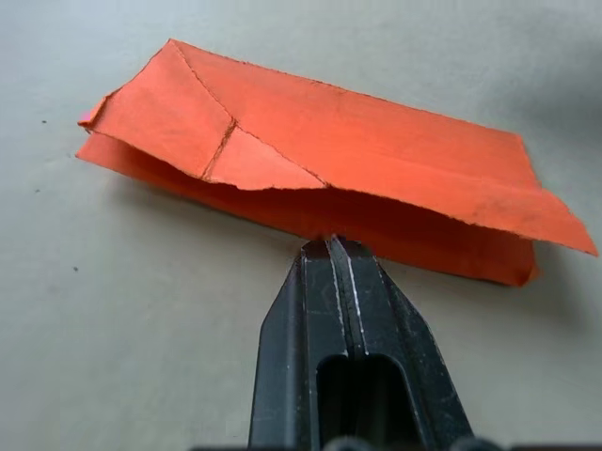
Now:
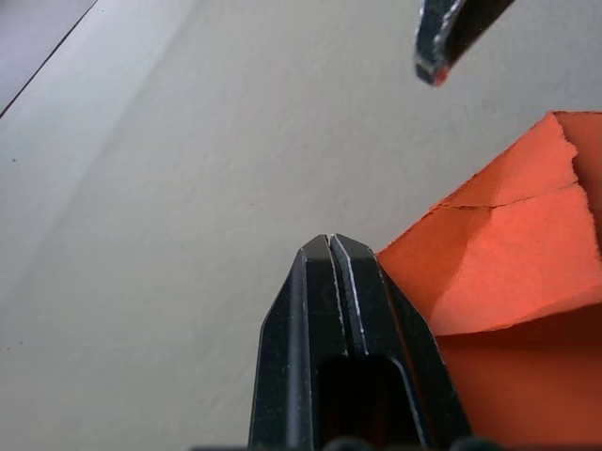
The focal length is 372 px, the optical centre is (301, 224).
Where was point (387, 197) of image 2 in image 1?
[302, 53]
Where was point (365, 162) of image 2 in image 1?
[298, 35]
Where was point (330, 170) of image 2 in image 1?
[274, 32]
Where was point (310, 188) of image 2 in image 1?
[257, 36]
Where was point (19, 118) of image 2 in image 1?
out of view
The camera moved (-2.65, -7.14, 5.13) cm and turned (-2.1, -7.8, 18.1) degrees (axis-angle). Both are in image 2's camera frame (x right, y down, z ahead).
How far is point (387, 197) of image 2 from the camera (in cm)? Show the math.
In image 1: (302, 53)
Lens distortion: small
Corrected for the turn = (302, 53) rotated by (2.1, 7.8, -18.1) degrees = (296, 37)
Parallax in y = 37 - 197 = -160 px
Pixels from centre = 37 - 224 = -187 px
Depth = (focal length × move down - pixels from centre × move ahead) / parallax = (372 × (-7.14) - (-187) × 5.13) / (-160) = (-2656.08 - (-959.31)) / (-160) = -1696.77 / (-160) = 10.6 cm
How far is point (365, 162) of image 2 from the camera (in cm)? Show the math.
In image 1: (298, 35)
Lens distortion: small
Corrected for the turn = (298, 35) rotated by (2.1, 7.8, -18.1) degrees = (286, 21)
Parallax in y = 21 - 162 = -141 px
Pixels from centre = 21 - 224 = -203 px
Depth = (focal length × move down - pixels from centre × move ahead) / parallax = (372 × (-7.14) - (-203) × 5.13) / (-141) = (-2656.08 - (-1041.39)) / (-141) = -1614.69 / (-141) = 11.5 cm
